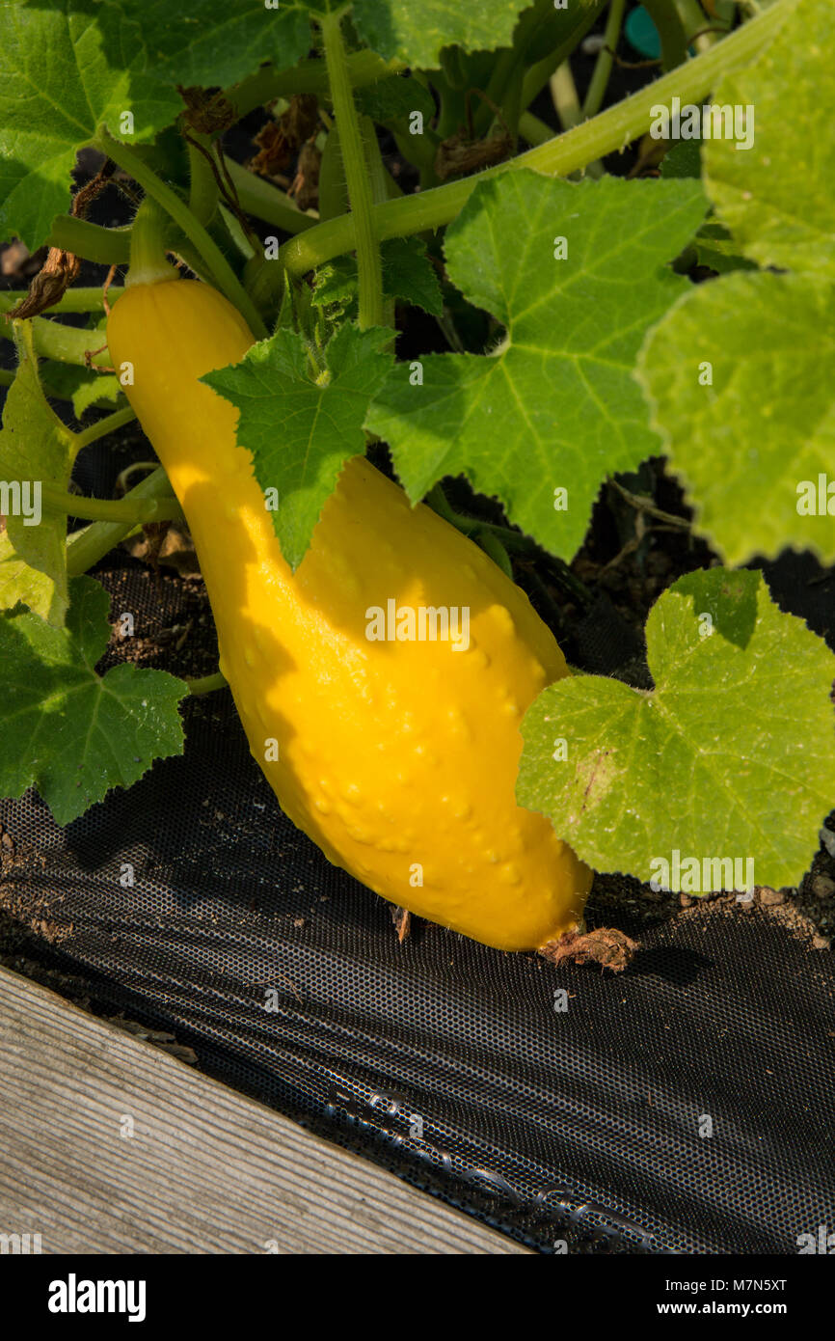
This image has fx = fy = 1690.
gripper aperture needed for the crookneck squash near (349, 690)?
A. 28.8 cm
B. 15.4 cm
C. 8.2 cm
C. 8.2 cm

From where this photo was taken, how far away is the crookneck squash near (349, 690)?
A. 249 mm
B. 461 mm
B. 461 mm

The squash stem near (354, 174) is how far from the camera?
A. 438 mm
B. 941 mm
A. 438 mm

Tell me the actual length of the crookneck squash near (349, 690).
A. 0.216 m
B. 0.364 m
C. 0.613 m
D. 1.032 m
A. 0.216 m

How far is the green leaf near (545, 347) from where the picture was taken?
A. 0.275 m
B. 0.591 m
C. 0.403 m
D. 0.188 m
C. 0.403 m

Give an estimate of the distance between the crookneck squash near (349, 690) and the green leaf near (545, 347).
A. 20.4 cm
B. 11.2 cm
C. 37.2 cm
B. 11.2 cm

